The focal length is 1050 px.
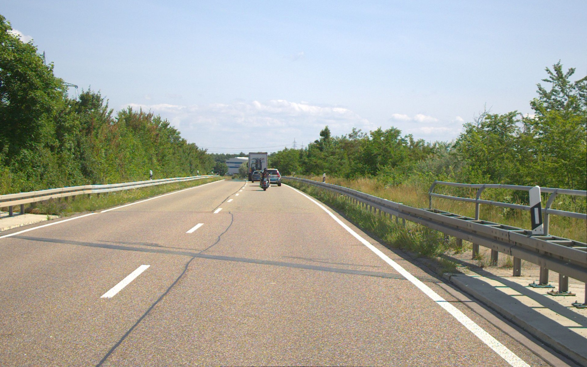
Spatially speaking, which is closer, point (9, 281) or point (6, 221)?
point (9, 281)

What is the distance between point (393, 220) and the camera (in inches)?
1053

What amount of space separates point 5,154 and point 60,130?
6.17 meters

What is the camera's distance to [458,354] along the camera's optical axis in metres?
8.67

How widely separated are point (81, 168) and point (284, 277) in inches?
1559

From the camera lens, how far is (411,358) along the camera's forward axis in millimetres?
8546

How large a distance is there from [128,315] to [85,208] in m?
23.8

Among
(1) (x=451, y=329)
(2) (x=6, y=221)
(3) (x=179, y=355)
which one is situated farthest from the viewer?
(2) (x=6, y=221)

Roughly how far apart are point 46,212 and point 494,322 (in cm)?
2202

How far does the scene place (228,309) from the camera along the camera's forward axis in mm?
11216

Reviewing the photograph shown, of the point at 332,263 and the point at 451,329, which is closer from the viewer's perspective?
the point at 451,329

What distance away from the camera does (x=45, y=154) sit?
159 ft

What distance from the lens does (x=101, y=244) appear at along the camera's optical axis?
67.1 feet

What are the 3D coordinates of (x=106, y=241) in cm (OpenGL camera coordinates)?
(-382, -127, -2166)

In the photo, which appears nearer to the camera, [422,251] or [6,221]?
[422,251]

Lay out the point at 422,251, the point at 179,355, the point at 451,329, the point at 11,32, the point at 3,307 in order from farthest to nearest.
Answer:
the point at 11,32
the point at 422,251
the point at 3,307
the point at 451,329
the point at 179,355

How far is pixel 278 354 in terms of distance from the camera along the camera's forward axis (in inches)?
339

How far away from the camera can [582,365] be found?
816cm

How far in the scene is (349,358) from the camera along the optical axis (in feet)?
27.8

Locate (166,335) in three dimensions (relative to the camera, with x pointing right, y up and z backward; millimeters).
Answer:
(-1142, -1412, -9601)

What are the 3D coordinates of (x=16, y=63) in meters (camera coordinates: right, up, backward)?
(-11.35, 4.76, -43.16)

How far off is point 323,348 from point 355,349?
26cm

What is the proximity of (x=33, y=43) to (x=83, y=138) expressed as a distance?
12491mm
